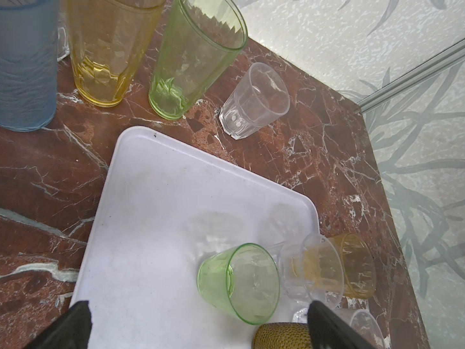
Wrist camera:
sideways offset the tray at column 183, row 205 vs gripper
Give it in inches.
left by 0.9
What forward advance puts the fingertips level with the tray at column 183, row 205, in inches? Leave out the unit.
7.6
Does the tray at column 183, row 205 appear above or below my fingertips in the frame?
above
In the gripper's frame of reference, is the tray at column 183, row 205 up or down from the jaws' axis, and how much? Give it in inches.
down by 2.4
